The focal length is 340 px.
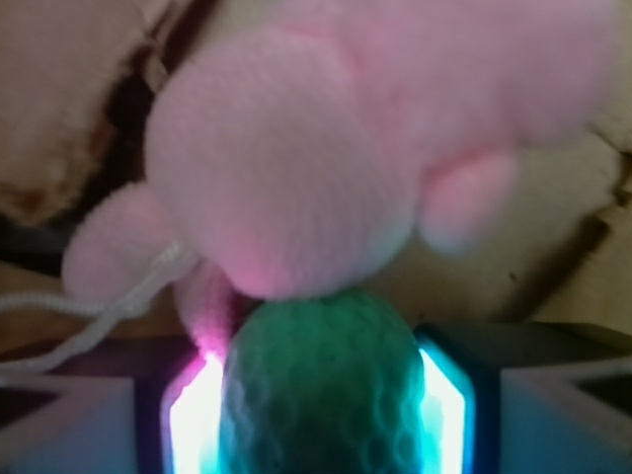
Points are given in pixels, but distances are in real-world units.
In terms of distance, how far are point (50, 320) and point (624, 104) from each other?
0.146 m

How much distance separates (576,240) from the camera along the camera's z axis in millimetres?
80

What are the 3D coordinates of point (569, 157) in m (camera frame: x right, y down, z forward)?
(0.059, -0.019, 0.076)

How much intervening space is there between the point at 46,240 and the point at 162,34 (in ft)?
0.174

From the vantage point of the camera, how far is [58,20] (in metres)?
0.062

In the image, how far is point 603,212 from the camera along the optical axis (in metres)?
0.078

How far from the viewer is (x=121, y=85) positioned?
0.060 m

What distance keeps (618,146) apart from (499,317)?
50 mm

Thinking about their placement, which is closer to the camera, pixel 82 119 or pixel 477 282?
pixel 82 119

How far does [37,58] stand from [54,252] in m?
0.043

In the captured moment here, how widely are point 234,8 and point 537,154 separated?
0.073 meters

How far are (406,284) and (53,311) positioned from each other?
8.6 centimetres

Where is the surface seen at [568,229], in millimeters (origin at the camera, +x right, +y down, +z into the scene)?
(61, -2, 79)

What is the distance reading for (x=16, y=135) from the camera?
66 millimetres

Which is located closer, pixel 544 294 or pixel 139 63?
pixel 139 63

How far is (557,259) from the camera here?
80mm

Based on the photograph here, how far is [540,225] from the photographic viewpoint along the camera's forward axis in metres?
0.079

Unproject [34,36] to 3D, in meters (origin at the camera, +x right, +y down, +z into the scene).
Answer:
(-0.061, -0.044, 0.063)

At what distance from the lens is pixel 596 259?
0.264 feet

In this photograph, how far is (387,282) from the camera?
8.0 cm
